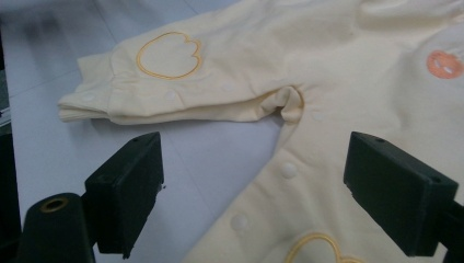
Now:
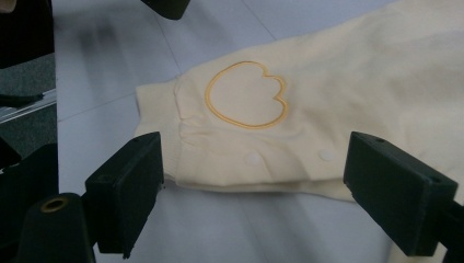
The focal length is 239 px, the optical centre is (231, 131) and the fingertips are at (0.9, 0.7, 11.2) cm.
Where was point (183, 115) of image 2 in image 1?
[115, 72]
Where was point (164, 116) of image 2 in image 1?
[101, 76]
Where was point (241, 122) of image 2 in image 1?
[165, 75]
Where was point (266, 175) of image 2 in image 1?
[180, 105]
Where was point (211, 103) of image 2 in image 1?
[141, 64]
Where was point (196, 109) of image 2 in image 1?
[127, 67]
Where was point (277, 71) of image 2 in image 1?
[196, 37]
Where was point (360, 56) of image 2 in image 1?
[257, 17]
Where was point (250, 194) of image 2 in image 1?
[172, 124]
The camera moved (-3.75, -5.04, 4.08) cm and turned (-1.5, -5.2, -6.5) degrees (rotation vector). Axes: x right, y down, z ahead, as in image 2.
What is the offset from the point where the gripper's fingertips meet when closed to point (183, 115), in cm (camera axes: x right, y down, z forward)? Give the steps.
Same point in image 1: (115, 72)
Lens distortion: small
With the camera's turn undone = (115, 72) rotated by (1.5, 5.2, 6.5) degrees = (147, 56)
Shift in y = 56 − 115 = -59 px
Pixels from centre = 56 − 131 = -75 px
Depth = (focal length × move down − pixels from centre × move ahead) ÷ shift = (239 × (-5.04) − (-75) × 4.08) ÷ (-59) = (-1204.56 − (-306)) ÷ (-59) = -898.56 ÷ (-59) = 15.2 cm
Right of the camera = (x − centre x) × depth ÷ focal length = (183 − 231) × 15.2 ÷ 239 = -3.1 cm
Down from the camera = (y − centre y) × depth ÷ focal length = (115 − 131) × 15.2 ÷ 239 = -1.0 cm
Offset = (right, down, depth) − fingertips = (-3.1, -1.0, 15.2) − (0.9, 0.7, 11.2) = (-4.0, -1.7, 4.0) cm
Between the fingers? no
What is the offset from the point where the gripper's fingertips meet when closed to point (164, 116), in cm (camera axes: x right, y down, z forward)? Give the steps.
Same point in image 1: (101, 76)
Lens distortion: small
With the camera's turn undone = (101, 76) rotated by (1.5, 5.2, 6.5) degrees = (134, 59)
Shift in y = 59 − 116 = -57 px
Pixels from centre = 59 − 131 = -72 px
Depth = (focal length × move down − pixels from centre × move ahead) ÷ shift = (239 × (-5.04) − (-72) × 4.08) ÷ (-57) = (-1204.56 − (-293.76)) ÷ (-57) = -910.8 ÷ (-57) = 16.0 cm
Right of the camera = (x − centre x) × depth ÷ focal length = (164 − 231) × 16.0 ÷ 239 = -4.5 cm
Down from the camera = (y − centre y) × depth ÷ focal length = (116 − 131) × 16.0 ÷ 239 = -1.0 cm
Offset = (right, down, depth) − fingertips = (-4.5, -1.0, 16.0) − (0.9, 0.7, 11.2) = (-5.4, -1.7, 4.8) cm
Between the fingers? no
